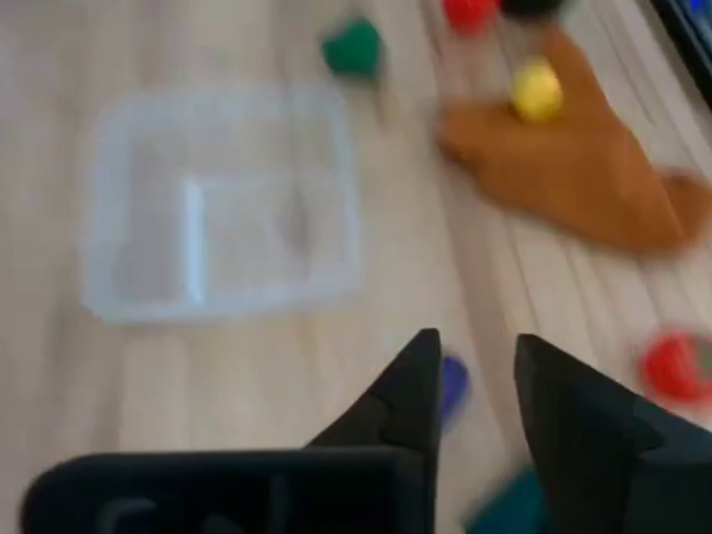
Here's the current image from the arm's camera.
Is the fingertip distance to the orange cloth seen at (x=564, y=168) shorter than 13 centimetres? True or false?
False

